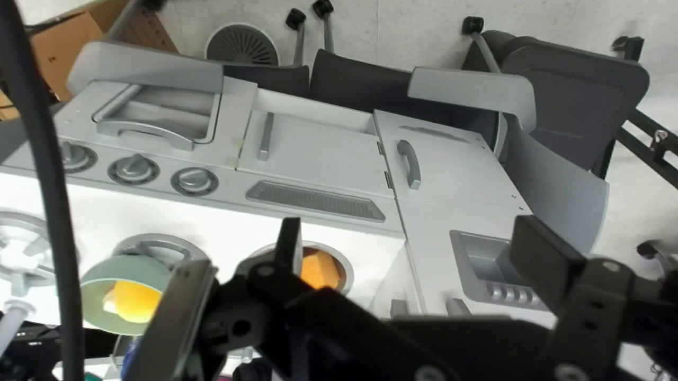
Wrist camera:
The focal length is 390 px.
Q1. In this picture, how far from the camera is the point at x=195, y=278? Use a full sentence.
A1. By my estimate, the point at x=195, y=278 is 4.3 inches from the camera.

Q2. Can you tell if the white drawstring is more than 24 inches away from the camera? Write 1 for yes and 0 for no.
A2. I don't see the white drawstring anywhere in the frame.

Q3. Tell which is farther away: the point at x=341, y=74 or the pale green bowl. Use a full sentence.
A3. Out of the point at x=341, y=74 and the pale green bowl, the one further from the camera is the point at x=341, y=74.

